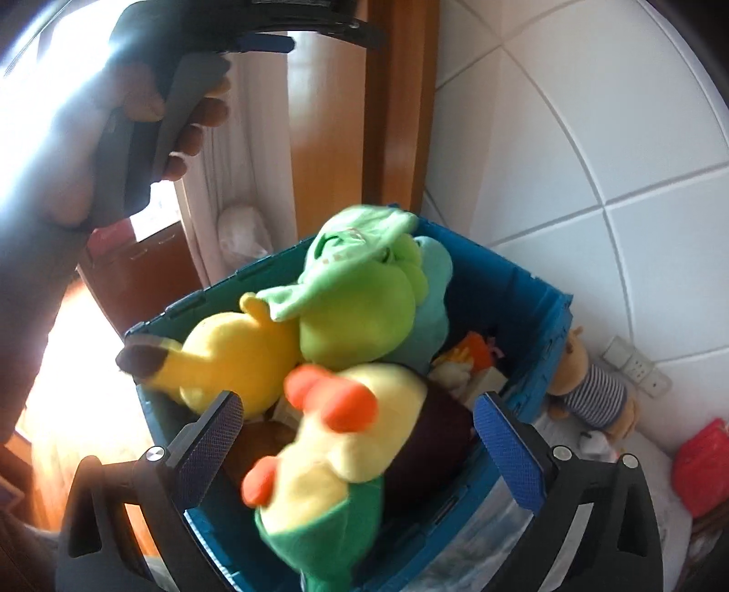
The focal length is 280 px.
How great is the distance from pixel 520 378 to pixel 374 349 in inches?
7.82

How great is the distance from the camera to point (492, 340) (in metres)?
0.509

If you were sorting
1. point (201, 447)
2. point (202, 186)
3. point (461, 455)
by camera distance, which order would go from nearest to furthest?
1. point (201, 447)
2. point (461, 455)
3. point (202, 186)

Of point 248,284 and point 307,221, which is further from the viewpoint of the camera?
point 307,221

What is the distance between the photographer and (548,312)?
40.1 centimetres

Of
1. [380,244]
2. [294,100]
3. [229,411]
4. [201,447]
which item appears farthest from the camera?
[294,100]

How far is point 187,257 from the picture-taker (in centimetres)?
124.7

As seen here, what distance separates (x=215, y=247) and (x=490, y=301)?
117.7cm

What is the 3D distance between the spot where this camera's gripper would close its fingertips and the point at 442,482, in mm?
160

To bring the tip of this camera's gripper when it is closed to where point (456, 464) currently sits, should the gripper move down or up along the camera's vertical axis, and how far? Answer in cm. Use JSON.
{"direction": "down", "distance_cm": 10.3}

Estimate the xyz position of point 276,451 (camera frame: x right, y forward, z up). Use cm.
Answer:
(-10.1, 30.4, -17.3)

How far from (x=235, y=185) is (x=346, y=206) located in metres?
0.818

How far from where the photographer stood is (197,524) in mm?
152

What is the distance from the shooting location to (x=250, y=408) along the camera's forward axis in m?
0.269

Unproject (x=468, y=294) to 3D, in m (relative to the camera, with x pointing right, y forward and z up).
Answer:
(0.214, 0.519, 0.033)

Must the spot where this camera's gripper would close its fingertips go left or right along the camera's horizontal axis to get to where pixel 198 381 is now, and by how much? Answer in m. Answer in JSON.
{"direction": "left", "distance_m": 0.151}

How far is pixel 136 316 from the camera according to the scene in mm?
1157

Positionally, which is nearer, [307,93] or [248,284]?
[248,284]

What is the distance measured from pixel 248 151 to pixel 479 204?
3.614ft

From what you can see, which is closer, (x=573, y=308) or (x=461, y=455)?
(x=461, y=455)

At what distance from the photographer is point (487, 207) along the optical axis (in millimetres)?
592

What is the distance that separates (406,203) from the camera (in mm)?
636

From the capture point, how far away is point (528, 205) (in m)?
0.514

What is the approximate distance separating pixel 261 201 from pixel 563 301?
135.2 centimetres

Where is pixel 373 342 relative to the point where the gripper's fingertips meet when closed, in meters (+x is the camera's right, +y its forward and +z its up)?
(0.014, 0.146, 0.006)

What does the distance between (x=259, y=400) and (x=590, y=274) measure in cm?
68.3

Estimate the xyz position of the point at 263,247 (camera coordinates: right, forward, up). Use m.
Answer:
(-0.412, 1.140, 0.273)
